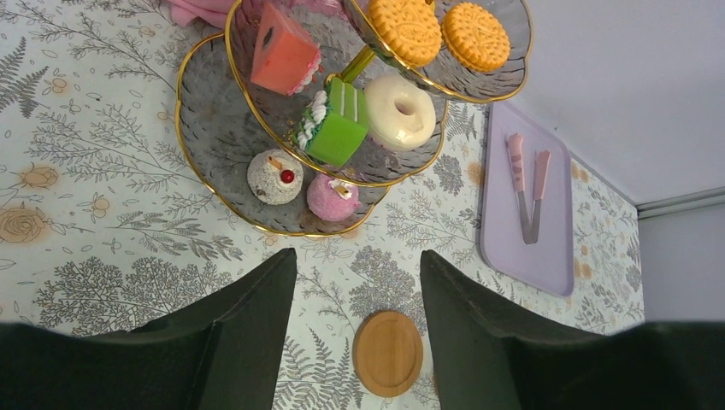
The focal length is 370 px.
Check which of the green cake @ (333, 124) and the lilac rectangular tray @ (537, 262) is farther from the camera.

the lilac rectangular tray

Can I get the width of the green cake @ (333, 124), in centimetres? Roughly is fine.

4 centimetres

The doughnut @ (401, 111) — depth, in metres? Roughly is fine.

0.31 metres

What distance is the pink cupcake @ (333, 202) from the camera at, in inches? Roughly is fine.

15 inches

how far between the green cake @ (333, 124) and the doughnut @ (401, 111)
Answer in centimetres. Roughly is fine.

8 centimetres

